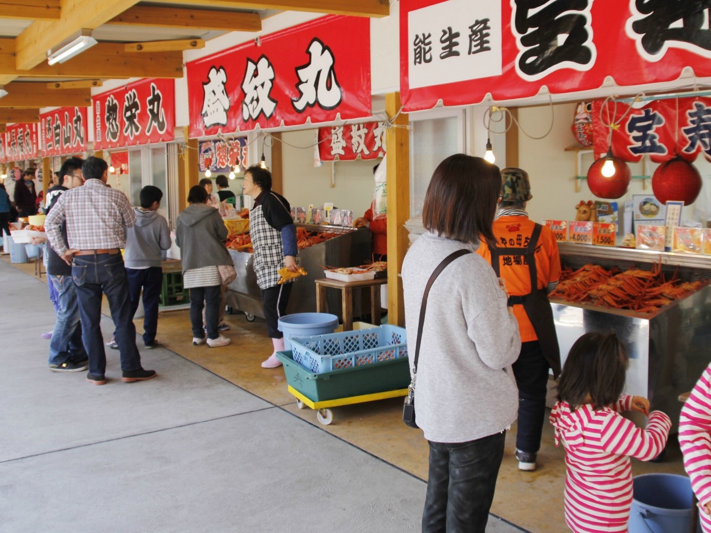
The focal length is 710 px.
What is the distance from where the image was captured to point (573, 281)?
537 centimetres

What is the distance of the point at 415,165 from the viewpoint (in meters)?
7.34

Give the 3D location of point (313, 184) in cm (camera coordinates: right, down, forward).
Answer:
(-74, -148, 1283)

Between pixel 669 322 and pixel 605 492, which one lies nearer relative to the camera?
pixel 605 492

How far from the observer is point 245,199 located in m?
11.8

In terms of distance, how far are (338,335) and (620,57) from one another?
2.96 m

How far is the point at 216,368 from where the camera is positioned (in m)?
6.88

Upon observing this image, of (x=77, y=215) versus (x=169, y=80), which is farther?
(x=169, y=80)

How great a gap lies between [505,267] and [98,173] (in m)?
3.75

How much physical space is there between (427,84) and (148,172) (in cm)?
875

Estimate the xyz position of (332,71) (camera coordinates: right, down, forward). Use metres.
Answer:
(-0.23, -2.00, 7.33)

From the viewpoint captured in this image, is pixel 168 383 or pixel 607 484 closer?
pixel 607 484

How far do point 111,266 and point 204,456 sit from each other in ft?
7.12

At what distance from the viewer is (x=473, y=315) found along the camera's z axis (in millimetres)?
2488

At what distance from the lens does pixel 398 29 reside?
6.46 meters

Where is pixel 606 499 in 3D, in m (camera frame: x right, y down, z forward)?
(1.01, 0.94, 2.82)

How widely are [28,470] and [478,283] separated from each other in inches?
136

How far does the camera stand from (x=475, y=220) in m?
2.56

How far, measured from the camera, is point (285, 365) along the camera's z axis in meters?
5.59

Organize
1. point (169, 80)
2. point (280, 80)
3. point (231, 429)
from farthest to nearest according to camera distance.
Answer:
point (169, 80), point (280, 80), point (231, 429)

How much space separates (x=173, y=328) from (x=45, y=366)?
5.89ft

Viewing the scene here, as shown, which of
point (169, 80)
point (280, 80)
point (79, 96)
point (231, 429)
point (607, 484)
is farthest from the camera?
point (79, 96)

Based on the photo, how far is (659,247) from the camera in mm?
5469
